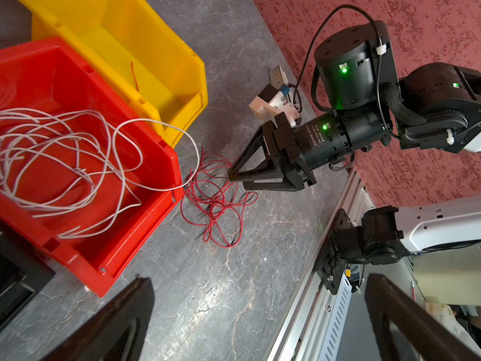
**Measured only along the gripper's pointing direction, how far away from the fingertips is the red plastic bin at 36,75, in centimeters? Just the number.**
14.9

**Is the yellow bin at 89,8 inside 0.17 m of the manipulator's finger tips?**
no

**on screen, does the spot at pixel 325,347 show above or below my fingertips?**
below

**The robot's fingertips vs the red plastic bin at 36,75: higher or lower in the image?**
lower

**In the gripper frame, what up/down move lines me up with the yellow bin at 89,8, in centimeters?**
up 11.7

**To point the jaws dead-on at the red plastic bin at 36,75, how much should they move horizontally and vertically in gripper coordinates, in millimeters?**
left 199, up 60

